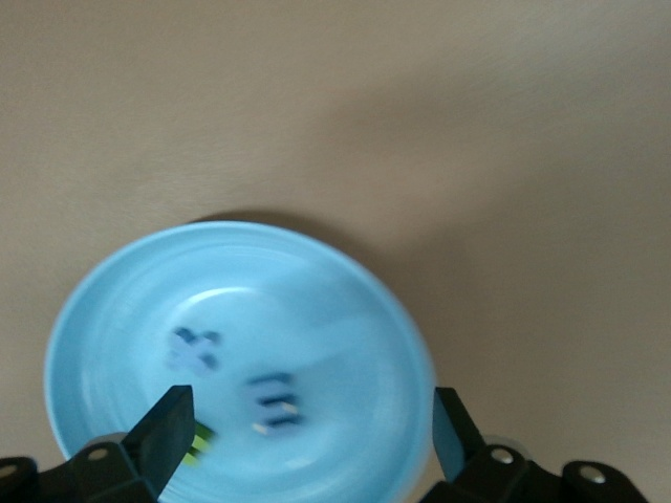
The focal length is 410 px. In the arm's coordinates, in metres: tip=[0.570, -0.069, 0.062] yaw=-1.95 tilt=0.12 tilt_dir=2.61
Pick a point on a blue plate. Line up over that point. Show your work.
Blue plate: at (304, 361)
Going straight down, the gripper lands at: (322, 346)
Error right in the image ≈ -0.010 m
Error up in the image ≈ -0.009 m
Image right, in the arm's axes = (cos(yaw), sin(yaw)) = (cos(-1.95), sin(-1.95)) = (-0.370, -0.929)
Image up, in the arm's axes = (-sin(yaw), cos(yaw)) = (0.929, -0.370)
Move = error right × image right + error up × image up = -0.010 × (-0.370, -0.929) + (-0.009) × (0.929, -0.370) = (-0.005, 0.013) m
New position = tip + move = (0.570, -0.069) + (-0.005, 0.013) = (0.565, -0.056) m
Length of the move = √((-0.005)² + 0.013²) = 0.014 m
Lined up to begin with (within 0.02 m)? 0.014 < 0.02, so yes
